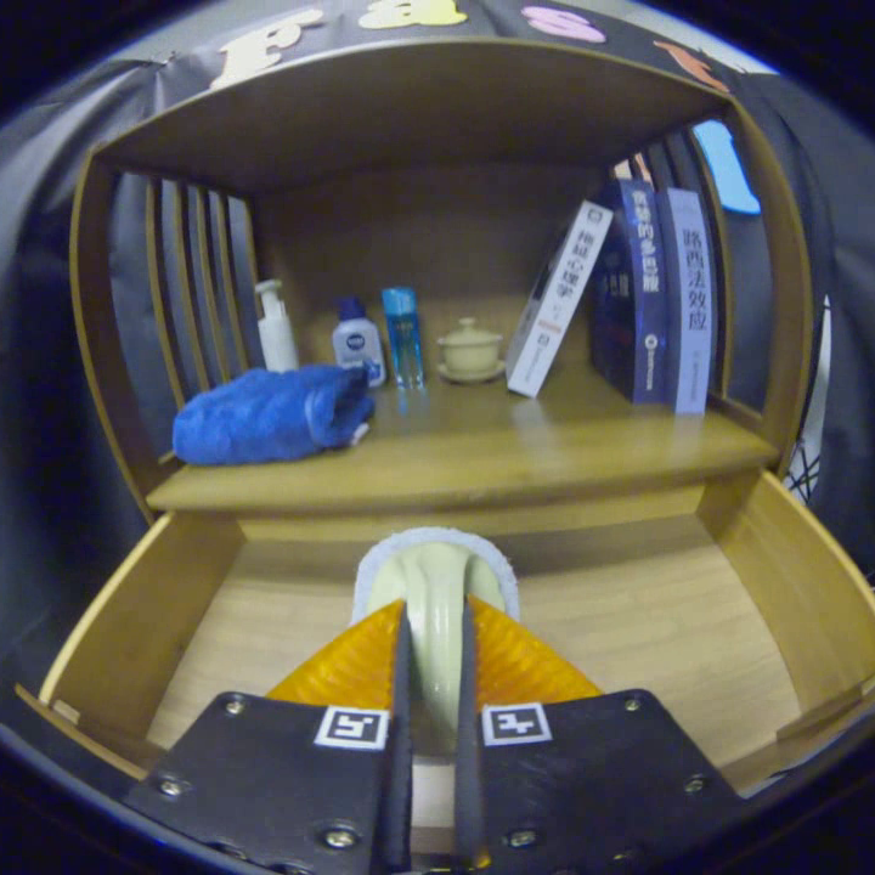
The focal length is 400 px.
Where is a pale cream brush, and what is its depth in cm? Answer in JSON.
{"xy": [433, 583], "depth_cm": 14.1}
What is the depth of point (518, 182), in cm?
42.7
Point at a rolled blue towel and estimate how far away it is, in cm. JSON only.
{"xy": [270, 416], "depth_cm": 29.3}
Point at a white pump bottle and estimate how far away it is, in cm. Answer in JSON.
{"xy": [276, 326], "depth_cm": 44.1}
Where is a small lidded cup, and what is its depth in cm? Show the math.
Pixel: (469, 350)
Opposite edges: (440, 350), (500, 350)
Apparent size = 500 - 440 = 60 px
True size ~ 7.0 cm
Depth = focal length * true size / apparent size = 400 * 7.0 / 60 = 46.7 cm
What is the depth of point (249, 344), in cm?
46.1
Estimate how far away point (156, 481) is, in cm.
28.2
